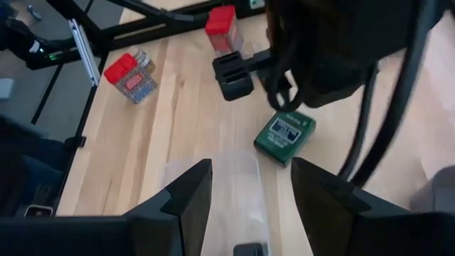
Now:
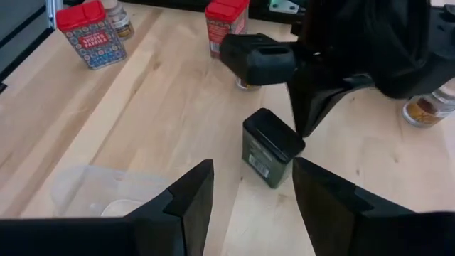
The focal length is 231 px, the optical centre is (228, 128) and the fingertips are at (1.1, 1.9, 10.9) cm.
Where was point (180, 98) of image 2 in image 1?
[209, 101]
